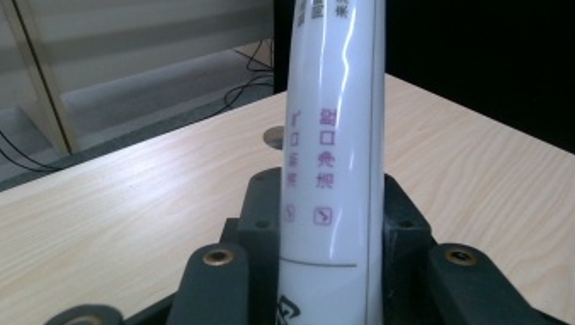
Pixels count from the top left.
3D distance between the spot at pixel (233, 140) and the spot at pixel (363, 38) = 13.3 inches.
camera proximity the spot at pixel (436, 181) vs the spot at pixel (526, 264) = The spot at pixel (526, 264).
measured depth of the spot at pixel (363, 38) = 3.1 inches.
